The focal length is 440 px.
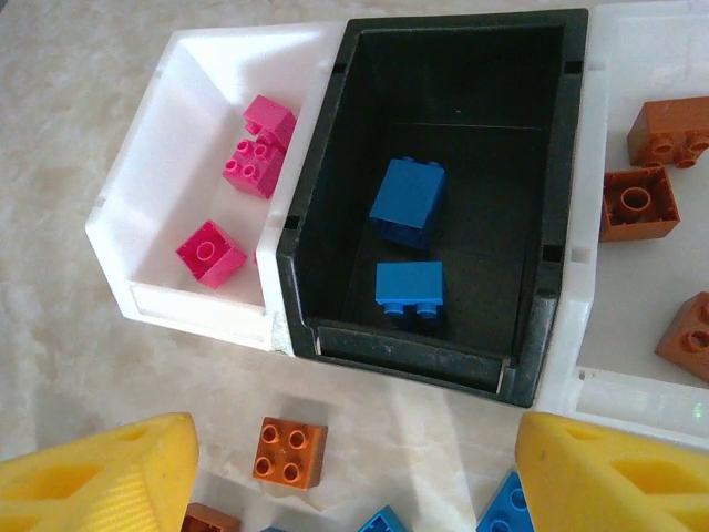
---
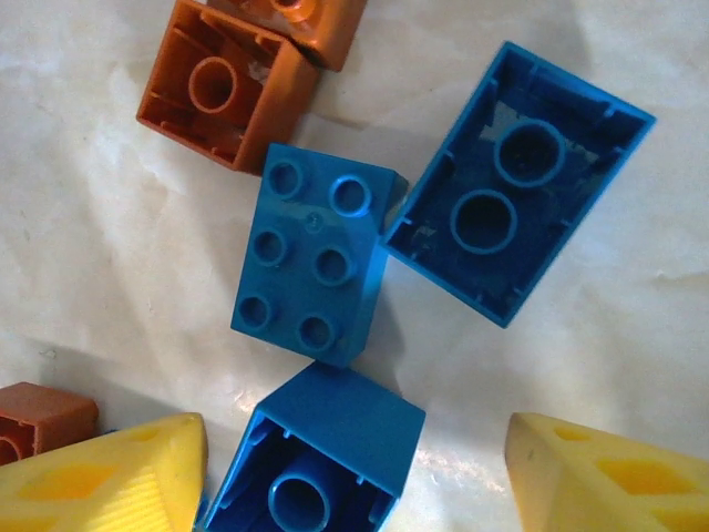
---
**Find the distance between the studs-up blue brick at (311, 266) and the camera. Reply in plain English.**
The camera is 10.1 cm from the studs-up blue brick at (311, 266).

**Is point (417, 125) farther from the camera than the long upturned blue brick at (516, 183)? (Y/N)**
Y

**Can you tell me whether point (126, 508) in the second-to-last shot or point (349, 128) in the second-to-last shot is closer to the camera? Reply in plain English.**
Point (126, 508) in the second-to-last shot is nearer.

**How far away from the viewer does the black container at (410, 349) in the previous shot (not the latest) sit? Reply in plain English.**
Depth: 20.7 cm.

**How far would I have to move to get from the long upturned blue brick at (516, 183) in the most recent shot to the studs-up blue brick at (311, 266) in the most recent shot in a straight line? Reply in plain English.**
Just about 4.7 cm.

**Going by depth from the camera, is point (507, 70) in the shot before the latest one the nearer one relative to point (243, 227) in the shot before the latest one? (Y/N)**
Y

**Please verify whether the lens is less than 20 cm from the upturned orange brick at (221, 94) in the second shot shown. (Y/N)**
Y

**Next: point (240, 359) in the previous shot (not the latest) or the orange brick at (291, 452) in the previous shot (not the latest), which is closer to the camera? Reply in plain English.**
The orange brick at (291, 452) in the previous shot (not the latest) is the nearer one.

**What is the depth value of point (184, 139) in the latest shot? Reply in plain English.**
The camera is 10.5 cm from point (184, 139) in the latest shot.

